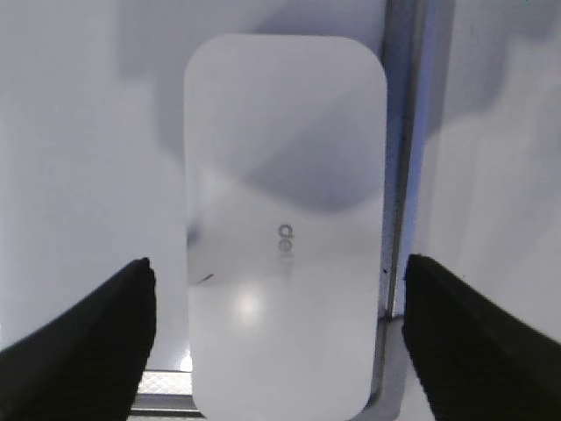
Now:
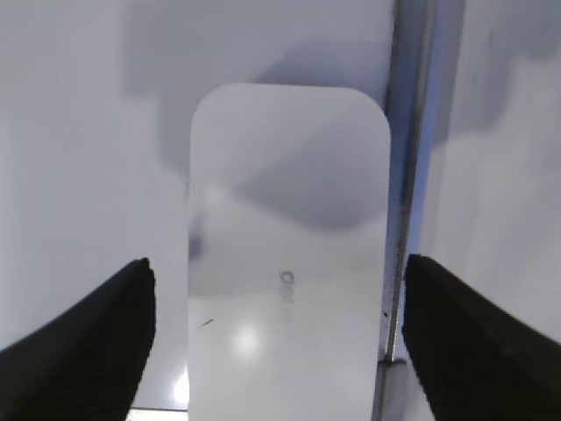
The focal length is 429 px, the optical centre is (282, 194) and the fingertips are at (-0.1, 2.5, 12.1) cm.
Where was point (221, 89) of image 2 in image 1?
[216, 43]
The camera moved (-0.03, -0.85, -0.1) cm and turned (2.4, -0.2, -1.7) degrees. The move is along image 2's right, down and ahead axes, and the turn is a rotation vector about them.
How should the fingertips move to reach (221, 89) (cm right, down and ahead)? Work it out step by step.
In image 1: (216, 43)
Lens distortion: small
Corrected for the turn = (216, 43) rotated by (-2.4, 0.2, 1.7) degrees = (223, 61)
Shift in y = 61 − 89 = -28 px
Pixels from centre = 61 − 194 = -133 px
Depth = (focal length × move down − pixels from centre × move ahead) ÷ shift = (429 × (-0.85) − (-133) × (-0.1)) ÷ (-28) = (-364.65 − 13.3) ÷ (-28) = -377.95 ÷ (-28) = 13.5 cm
Right of the camera = (x − centre x) × depth ÷ focal length = (221 − 282) × 13.5 ÷ 429 = -1.9 cm
Down from the camera = (y − centre y) × depth ÷ focal length = (89 − 194) × 13.5 ÷ 429 = -3.3 cm
From the fingertips = (right, down, depth) − fingertips = (-1.9, -3.3, 13.5) − (-0.1, 2.5, 12.1) = (-1.8, -5.8, 1.4) cm
Would closing now pinch that exact spot? no
